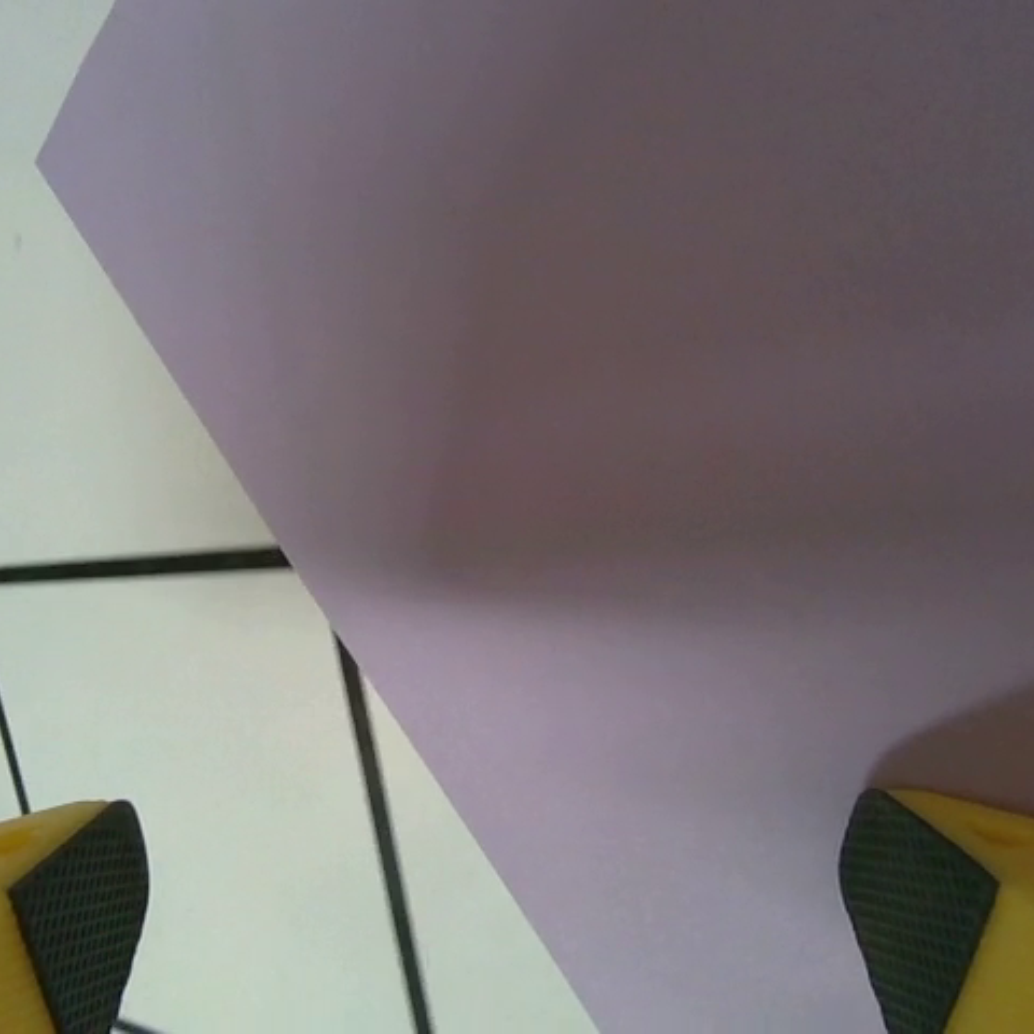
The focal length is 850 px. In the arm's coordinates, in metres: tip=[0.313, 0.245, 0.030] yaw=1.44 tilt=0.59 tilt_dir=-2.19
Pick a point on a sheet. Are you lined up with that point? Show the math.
Sheet: at (716, 431)
Where the gripper would land: (574, 764)
Gap right in the picture ≈ 0.016 m
Gap up in the picture ≈ 0.044 m
Picture right, in the arm's axes = (cos(yaw), sin(yaw)) = (cos(1.44), sin(1.44)) = (0.130, 0.991)
Picture up, in the arm's axes = (-sin(yaw), cos(yaw)) = (-0.991, 0.130)
Move = gap right × picture right + gap up × picture up = 0.016 × (0.130, 0.991) + 0.044 × (-0.991, 0.130) = (-0.042, 0.022) m
Goal = tip + move = (0.313, 0.245) + (-0.042, 0.022) = (0.271, 0.267) m
Distance to move = √((-0.042)² + 0.022²) = 0.047 m
Lined up (within 0.02 m)? 0.047 ≥ 0.02, so no
